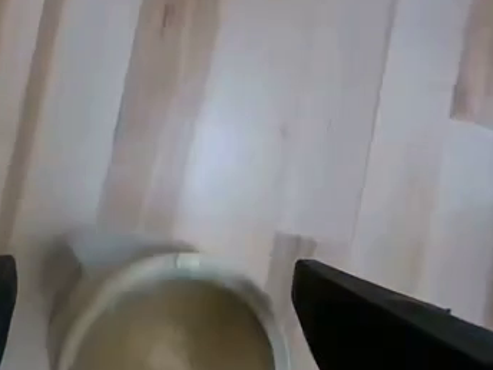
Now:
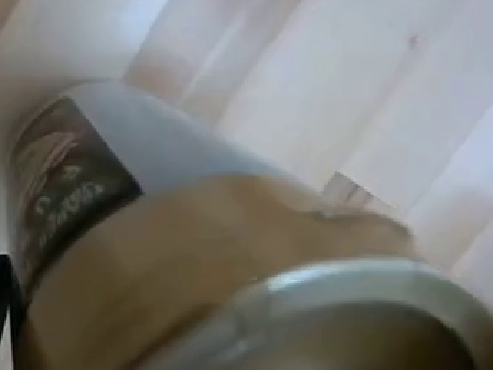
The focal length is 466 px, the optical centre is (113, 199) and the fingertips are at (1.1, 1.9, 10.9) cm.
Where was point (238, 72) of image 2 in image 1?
[173, 188]
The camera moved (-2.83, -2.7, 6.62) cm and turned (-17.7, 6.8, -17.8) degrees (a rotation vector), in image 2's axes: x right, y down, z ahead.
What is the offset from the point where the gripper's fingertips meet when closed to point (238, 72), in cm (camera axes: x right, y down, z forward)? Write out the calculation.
Match in image 1: (173, 188)
Lens distortion: small
Without the rotation = (173, 188) rotated by (17.7, -6.8, 17.8) degrees = (143, 53)
Disparity in x = 143 - 238 = -95 px
Pixels from centre = 143 - 113 = 30 px
Depth = (focal length * move right - pixels from centre * move ahead) / disparity = (466 * (-2.83) - 30 * 6.62) / (-95) = (-1318.78 - 198.6) / (-95) = -1517.38 / (-95) = 16.0 cm
Right of the camera = (x - centre x) * depth / focal length = (238 - 113) * 16.0 / 466 = 4.3 cm
Down from the camera = (y - centre y) * depth / focal length = (72 - 199) * 16.0 / 466 = -4.4 cm
From the fingertips = (right, down, depth) - fingertips = (4.3, -4.4, 16.0) - (1.1, 1.9, 10.9) = (3.2, -6.3, 5.1) cm
Between the fingers? no
